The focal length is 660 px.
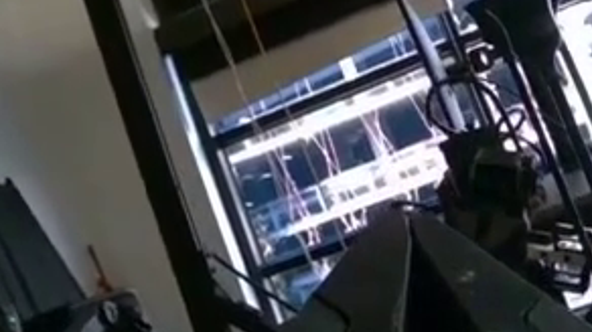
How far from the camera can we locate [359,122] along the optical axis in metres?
3.875

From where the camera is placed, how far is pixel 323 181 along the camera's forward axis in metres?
3.935

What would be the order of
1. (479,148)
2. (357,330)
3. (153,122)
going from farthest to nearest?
(153,122), (479,148), (357,330)

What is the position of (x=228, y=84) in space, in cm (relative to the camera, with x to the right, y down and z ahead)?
(-41.1, -51.3, 410.7)

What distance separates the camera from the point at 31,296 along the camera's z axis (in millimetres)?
3031

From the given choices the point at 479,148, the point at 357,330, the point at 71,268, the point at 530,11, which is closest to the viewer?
the point at 357,330

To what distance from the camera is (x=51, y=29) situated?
4.065 metres

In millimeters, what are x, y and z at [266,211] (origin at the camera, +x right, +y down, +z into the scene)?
(-166, 271, 4026)

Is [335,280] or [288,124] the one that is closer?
[335,280]

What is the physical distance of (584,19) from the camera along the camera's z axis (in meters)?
3.516

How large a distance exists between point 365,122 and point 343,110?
154 millimetres

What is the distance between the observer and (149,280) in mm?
3913

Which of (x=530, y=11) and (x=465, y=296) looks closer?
(x=465, y=296)

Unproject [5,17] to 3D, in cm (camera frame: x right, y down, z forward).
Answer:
(-177.6, -92.0, 413.3)

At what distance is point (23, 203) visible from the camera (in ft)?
11.769

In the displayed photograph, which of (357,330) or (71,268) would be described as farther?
(71,268)

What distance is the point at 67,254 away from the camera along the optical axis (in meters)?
3.813

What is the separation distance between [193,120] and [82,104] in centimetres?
65.5

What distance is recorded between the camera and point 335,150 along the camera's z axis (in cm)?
391.6

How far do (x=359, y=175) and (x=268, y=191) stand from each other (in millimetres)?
568

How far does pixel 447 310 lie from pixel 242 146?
4017 mm

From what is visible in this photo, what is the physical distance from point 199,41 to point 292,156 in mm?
930

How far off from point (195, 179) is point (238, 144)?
1.111 ft
